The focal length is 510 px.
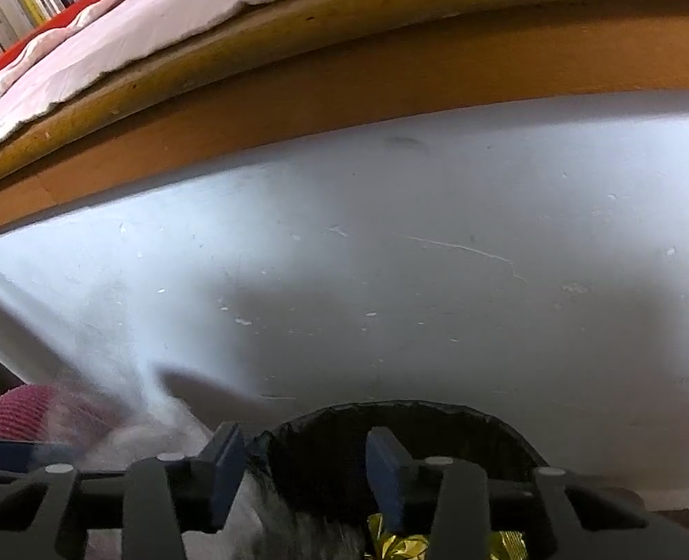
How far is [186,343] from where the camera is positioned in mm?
463

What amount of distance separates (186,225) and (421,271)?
0.15 metres

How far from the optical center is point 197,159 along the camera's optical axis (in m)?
0.25

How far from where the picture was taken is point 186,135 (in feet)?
0.78

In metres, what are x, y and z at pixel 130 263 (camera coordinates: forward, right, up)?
(0.382, -0.167, 0.015)

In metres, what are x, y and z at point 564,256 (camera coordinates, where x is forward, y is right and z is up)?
(0.262, 0.120, 0.014)

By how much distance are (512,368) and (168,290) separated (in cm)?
27.0

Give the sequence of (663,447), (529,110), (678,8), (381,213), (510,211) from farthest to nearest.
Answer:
(663,447)
(381,213)
(510,211)
(529,110)
(678,8)

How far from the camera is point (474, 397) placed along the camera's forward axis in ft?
1.29

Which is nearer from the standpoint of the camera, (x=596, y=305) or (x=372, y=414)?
(x=596, y=305)

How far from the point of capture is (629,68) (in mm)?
151

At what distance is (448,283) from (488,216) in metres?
0.06

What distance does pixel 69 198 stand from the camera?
304 mm

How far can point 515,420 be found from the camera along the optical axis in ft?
1.32

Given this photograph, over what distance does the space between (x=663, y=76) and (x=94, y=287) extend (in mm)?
448

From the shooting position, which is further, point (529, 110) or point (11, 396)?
point (11, 396)

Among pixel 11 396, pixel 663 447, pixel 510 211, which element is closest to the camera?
pixel 510 211

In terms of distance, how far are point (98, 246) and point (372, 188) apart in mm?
236

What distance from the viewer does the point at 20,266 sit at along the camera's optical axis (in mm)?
443

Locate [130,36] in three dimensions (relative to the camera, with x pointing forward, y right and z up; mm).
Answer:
(204, -96, 113)

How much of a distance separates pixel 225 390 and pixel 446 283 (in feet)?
0.98

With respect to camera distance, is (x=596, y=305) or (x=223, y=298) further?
(x=223, y=298)

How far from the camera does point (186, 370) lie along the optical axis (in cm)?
50.8
